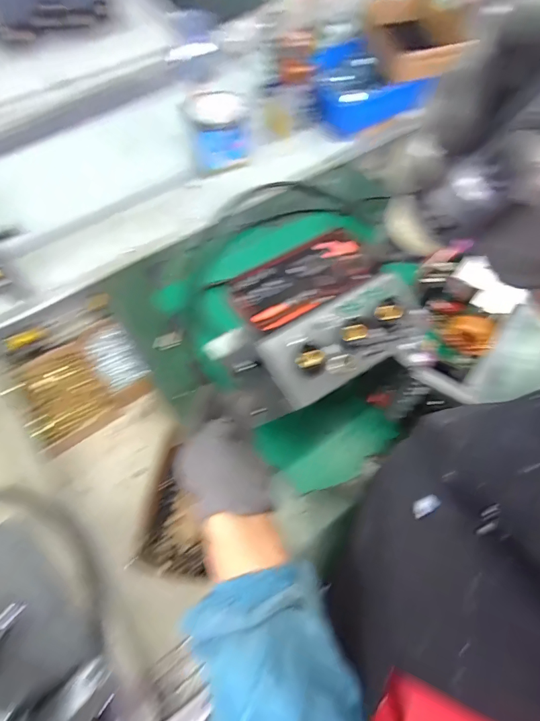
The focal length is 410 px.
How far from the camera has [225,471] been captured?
1.090 ft

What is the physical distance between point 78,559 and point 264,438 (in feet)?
0.967

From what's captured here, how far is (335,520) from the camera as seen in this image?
548 millimetres

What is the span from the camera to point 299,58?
790 mm

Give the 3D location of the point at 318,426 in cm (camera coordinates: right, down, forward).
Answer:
(7.3, 9.8, 61.2)

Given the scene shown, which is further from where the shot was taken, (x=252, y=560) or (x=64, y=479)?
(x=64, y=479)

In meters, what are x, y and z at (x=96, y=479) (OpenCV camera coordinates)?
(-0.264, 0.181, 0.620)

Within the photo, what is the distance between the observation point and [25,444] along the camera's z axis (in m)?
0.602

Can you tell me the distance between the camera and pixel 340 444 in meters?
0.609

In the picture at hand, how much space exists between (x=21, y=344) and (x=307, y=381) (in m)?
0.553

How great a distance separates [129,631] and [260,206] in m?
0.716

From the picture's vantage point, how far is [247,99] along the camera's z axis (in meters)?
0.846

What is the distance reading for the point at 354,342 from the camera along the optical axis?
1.245 feet

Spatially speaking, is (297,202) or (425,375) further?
(297,202)

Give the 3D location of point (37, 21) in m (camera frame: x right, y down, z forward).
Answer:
(-0.574, -0.835, 1.005)

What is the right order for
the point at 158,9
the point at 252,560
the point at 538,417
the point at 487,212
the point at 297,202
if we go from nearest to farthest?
the point at 538,417 < the point at 487,212 < the point at 252,560 < the point at 297,202 < the point at 158,9

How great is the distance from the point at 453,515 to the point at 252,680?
0.169 meters

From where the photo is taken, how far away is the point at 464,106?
0.170 m

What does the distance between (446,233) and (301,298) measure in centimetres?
18.9

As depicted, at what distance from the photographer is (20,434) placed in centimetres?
61.1

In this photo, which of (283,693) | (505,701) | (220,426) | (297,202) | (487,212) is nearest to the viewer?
(505,701)

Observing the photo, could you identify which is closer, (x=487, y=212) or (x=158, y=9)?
(x=487, y=212)

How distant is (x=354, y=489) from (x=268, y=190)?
0.581 metres
